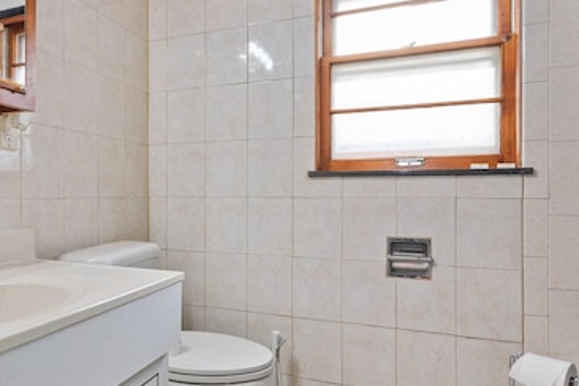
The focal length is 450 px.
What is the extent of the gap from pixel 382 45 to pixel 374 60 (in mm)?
72

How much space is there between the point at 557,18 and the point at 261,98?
1.08 metres

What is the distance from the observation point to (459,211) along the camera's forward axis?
1838 mm

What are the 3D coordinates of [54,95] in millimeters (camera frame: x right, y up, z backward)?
(-836, 348, -1465)

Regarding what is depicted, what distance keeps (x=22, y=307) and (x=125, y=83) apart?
3.97 ft

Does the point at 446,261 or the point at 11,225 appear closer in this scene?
the point at 11,225

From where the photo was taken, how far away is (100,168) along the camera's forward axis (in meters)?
1.73

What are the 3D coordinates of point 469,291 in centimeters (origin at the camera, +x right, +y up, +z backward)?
(64, -37, -184)

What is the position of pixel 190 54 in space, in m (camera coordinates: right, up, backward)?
(-0.48, 0.66, -2.07)

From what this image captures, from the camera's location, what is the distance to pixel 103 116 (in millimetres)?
1751

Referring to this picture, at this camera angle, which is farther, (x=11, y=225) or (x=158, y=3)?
(x=158, y=3)

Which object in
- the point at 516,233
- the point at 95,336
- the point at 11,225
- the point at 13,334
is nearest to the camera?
the point at 13,334

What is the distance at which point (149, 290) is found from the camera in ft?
3.42

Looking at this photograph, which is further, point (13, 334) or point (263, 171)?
point (263, 171)

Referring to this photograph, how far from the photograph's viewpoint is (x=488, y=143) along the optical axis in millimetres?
1899

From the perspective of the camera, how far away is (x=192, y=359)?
1.50 meters

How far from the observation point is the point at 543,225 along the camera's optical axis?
1783mm

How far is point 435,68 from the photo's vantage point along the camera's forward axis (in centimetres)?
194

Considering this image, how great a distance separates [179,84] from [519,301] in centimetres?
163

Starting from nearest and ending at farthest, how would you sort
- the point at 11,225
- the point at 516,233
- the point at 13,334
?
the point at 13,334 → the point at 11,225 → the point at 516,233

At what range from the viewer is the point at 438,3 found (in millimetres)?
1933

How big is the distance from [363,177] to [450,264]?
1.49 feet

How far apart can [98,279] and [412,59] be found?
4.94ft
